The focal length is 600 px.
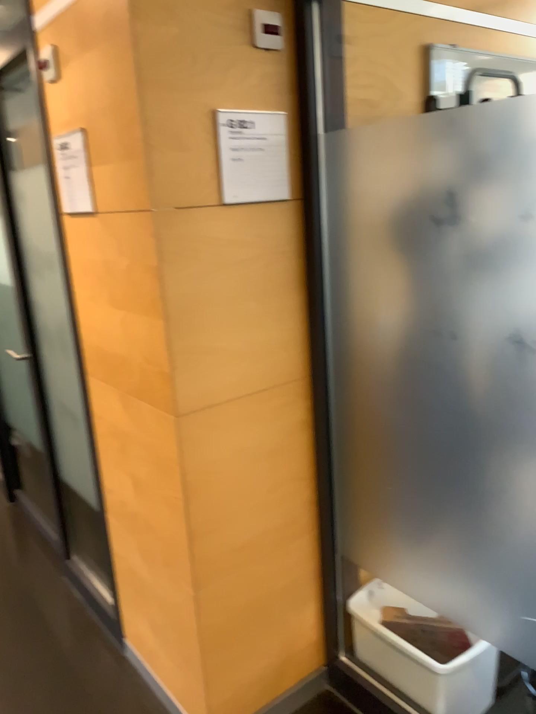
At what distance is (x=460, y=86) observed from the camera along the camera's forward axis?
1.88 meters

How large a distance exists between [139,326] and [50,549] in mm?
1800

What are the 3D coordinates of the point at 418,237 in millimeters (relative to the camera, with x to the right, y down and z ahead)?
(356, -263, 1404)

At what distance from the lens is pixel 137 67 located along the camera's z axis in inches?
50.0

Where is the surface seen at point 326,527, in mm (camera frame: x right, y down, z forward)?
(187, 558, 1874)

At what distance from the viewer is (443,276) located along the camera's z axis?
1331 millimetres

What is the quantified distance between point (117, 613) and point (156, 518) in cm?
85

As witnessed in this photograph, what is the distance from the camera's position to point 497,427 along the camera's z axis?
4.32 ft

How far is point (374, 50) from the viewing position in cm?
171

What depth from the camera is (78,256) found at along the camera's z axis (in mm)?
1666

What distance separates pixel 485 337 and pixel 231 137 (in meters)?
0.75

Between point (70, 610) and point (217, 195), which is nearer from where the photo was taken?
point (217, 195)

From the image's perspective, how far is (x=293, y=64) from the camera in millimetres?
1543

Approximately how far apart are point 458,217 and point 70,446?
5.25 feet

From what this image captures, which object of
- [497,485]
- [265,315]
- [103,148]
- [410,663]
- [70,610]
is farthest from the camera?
[70,610]

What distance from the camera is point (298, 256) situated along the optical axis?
1.62m

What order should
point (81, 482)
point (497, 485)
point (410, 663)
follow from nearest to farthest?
point (497, 485), point (410, 663), point (81, 482)

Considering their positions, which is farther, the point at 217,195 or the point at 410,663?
the point at 410,663

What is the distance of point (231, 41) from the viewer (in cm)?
141

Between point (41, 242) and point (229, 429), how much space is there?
123cm

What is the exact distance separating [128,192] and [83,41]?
1.14ft

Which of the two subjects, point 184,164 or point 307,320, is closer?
point 184,164

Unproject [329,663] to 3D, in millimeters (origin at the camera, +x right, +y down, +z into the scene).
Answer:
(210, 1056, 2008)
